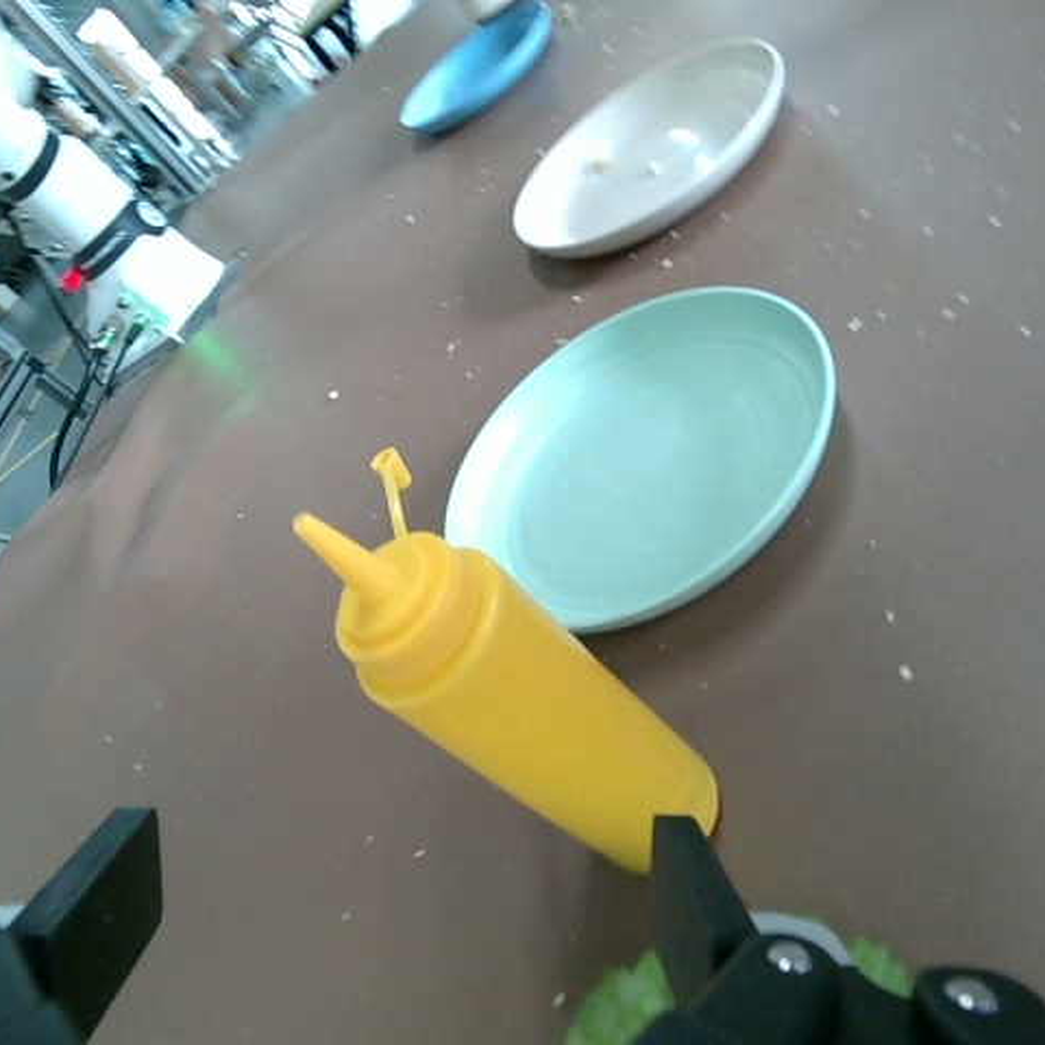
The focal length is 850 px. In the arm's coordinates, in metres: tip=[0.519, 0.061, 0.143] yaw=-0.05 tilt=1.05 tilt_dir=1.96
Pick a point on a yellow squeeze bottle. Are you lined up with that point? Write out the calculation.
Yellow squeeze bottle: pixel (456, 652)
Spot straight below the gripper: (727, 1005)
Offset right in the image ~ 0.003 m
Offset up in the image ~ 0.047 m
Image right, in the arm's axes = (cos(yaw), sin(yaw)) = (cos(-0.05), sin(-0.05)) = (0.999, -0.050)
Image up, in the arm's axes = (-sin(yaw), cos(yaw)) = (0.050, 0.999)
Move = offset right * image right + offset up * image up = 0.003 * (0.999, -0.050) + 0.047 * (0.050, 0.999) = (0.005, 0.047) m
Target = tip + move = (0.519, 0.061) + (0.005, 0.047) = (0.524, 0.108) m
Distance to move = sqrt(0.005**2 + 0.047**2) = 0.047 m
Lined up (within 0.02 m)? 0.047 >= 0.02, so no
